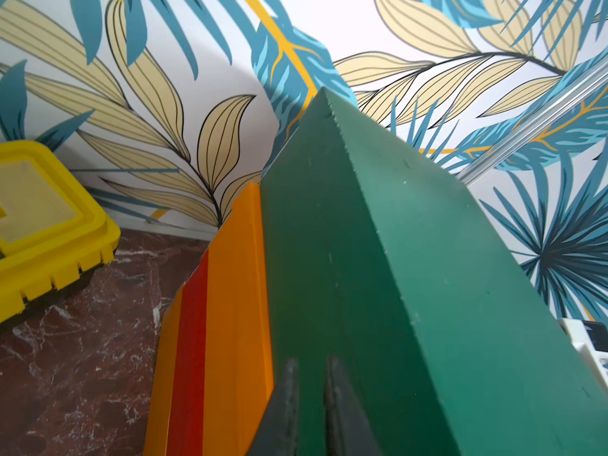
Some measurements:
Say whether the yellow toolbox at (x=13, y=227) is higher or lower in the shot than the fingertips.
In the shot, the yellow toolbox at (x=13, y=227) appears higher than the fingertips.
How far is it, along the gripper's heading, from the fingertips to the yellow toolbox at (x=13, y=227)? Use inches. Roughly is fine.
Measured along the approach axis, the fingertips are short of the yellow toolbox by 8in.
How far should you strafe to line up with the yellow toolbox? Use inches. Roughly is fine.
I need to move sideways to line up with the yellow toolbox, and the move is 13in to the left.
